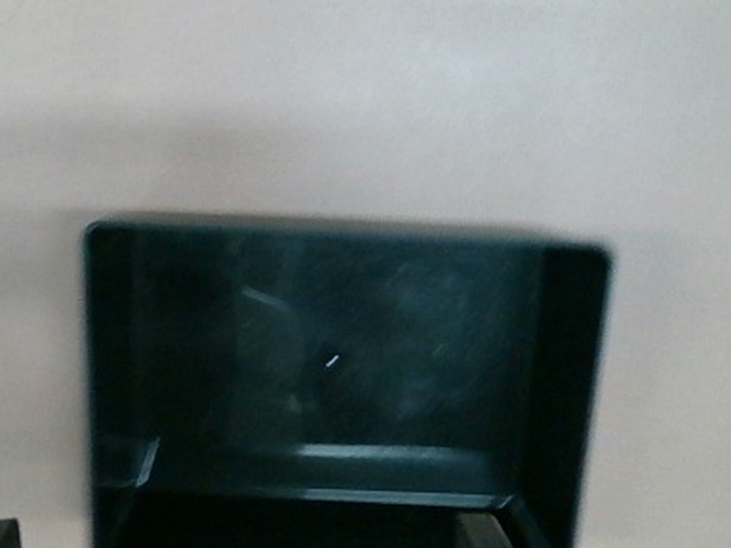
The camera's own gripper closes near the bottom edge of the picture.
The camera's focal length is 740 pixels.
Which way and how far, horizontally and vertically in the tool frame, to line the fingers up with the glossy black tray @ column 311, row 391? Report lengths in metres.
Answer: 0.031 m to the right, 0.081 m down
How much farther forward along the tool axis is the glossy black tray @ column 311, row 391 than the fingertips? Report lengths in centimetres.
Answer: about 37.4 cm
